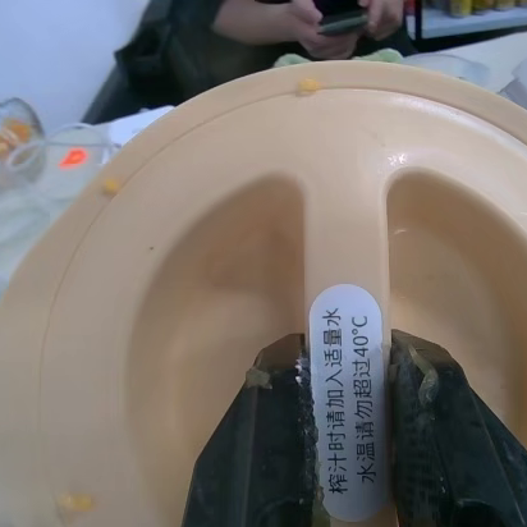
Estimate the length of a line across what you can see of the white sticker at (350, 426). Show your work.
Real size ≈ 4.1 cm
Opposite edges: (344, 284), (354, 520)
Apparent size = √((354 − 344)² + (520 − 284)²) = 236 px
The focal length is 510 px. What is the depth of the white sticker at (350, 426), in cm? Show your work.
Distance = focal length × real size ÷ apparent size = 510 × 4.1 ÷ 236 = 8.9 cm
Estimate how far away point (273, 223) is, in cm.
11.1
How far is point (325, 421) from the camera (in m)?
0.086
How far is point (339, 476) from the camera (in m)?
0.084
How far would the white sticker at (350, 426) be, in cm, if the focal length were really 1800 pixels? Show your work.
Distance = focal length × real size ÷ apparent size = 1800 × 4.1 ÷ 236 = 31.3 cm
